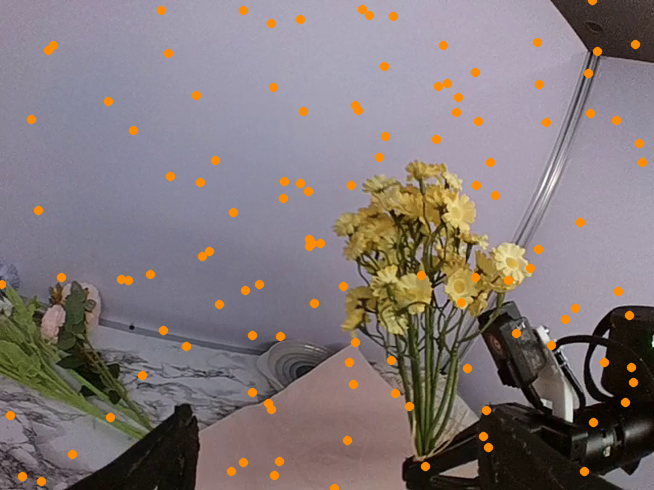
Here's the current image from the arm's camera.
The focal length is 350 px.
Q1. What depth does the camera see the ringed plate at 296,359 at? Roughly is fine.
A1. approx. 24 inches

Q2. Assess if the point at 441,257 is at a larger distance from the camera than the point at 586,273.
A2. no

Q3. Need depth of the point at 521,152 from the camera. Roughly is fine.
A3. approx. 27 inches

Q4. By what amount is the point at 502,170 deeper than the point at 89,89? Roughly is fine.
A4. approx. 12 inches

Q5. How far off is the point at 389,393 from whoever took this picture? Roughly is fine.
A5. approx. 25 inches

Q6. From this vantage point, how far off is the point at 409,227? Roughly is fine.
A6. approx. 8 inches

